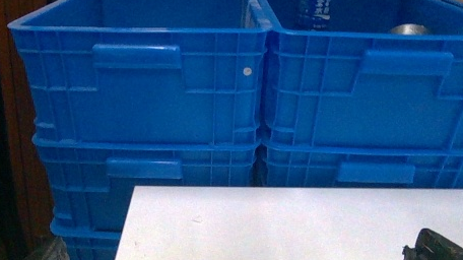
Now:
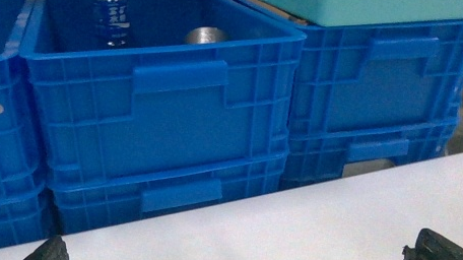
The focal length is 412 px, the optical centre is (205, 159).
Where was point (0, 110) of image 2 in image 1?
[249, 72]
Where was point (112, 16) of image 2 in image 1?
[317, 8]
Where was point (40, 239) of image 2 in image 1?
[246, 186]
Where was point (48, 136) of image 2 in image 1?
[275, 100]
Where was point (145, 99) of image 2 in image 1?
[367, 79]
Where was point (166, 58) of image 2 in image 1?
[396, 44]
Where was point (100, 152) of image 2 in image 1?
[315, 121]
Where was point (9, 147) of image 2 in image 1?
[246, 104]
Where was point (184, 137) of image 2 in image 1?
[391, 119]
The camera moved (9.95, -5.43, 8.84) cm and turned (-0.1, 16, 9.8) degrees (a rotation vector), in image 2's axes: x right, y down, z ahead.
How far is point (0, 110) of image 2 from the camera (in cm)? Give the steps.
Same point in image 1: (249, 72)
Lens distortion: small
Without the rotation = (249, 72) rotated by (0.1, -16, -9.8) degrees = (118, 74)
Disparity in x = 118 - 0 = 118 px
Pixels from centre = 118 - 205 = -87 px
Depth = (focal length * move right - pixels from centre * move ahead) / disparity = (412 * 9.95 - (-87) * 8.84) / 118 = (4099.4 - (-769.08)) / 118 = 4868.48 / 118 = 41.3 cm
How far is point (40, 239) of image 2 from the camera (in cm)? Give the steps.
Same point in image 1: (246, 186)
Lens distortion: small
Without the rotation = (246, 186) rotated by (0.1, -16, -9.8) degrees = (135, 188)
Disparity in x = 135 - 40 = 95 px
Pixels from centre = 135 - 205 = -70 px
Depth = (focal length * move right - pixels from centre * move ahead) / disparity = (412 * 9.95 - (-70) * 8.84) / 95 = (4099.4 - (-618.8)) / 95 = 4718.2 / 95 = 49.7 cm
